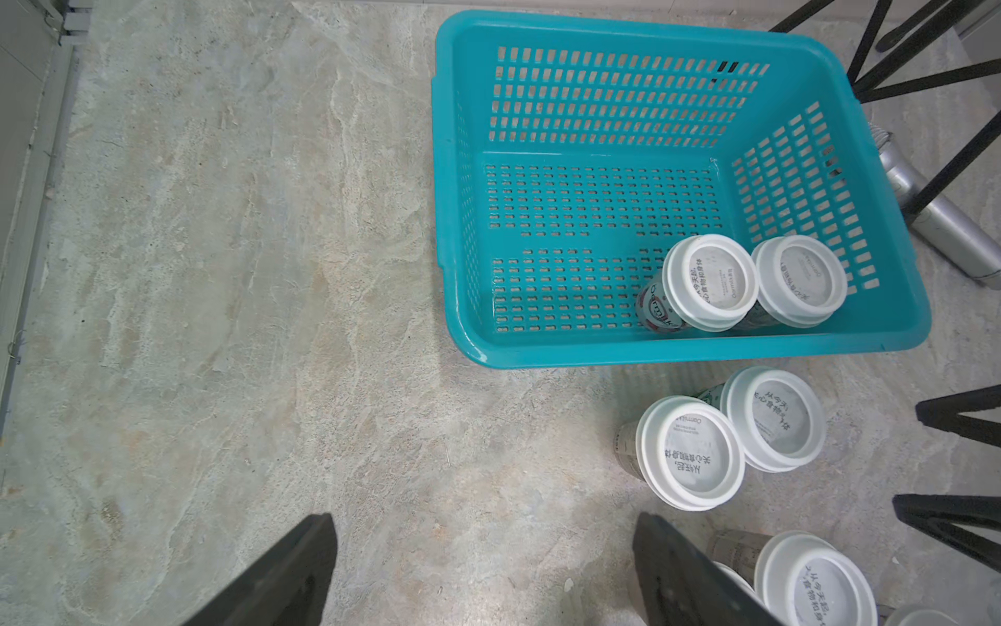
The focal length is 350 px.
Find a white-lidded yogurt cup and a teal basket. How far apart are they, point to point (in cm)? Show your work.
White-lidded yogurt cup: pixel (679, 448), depth ≈ 24.1 cm
Teal basket: pixel (620, 137), depth ≈ 35.8 cm
Gap in the image plane ≈ 25.9 cm
Depth gap = 35.8 − 24.1 = 11.7 cm
Distance = √(gap in the image plane² + depth gap²) = √(25.9² + 11.7²) = 28.4 cm
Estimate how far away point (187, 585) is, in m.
0.245
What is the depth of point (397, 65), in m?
0.374
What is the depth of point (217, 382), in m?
0.280
